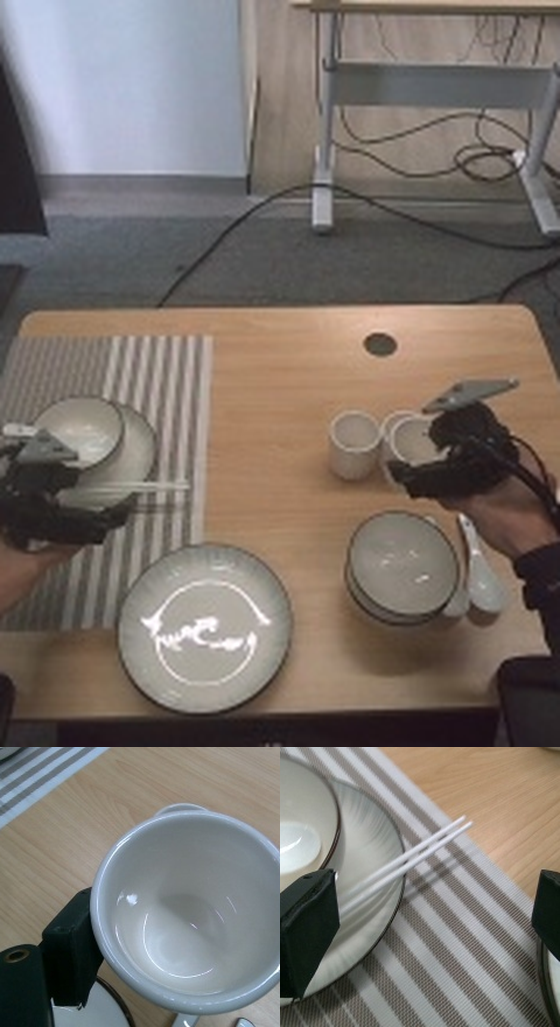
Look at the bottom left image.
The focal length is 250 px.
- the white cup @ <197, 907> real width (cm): 5.5
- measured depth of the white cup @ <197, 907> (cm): 9.6
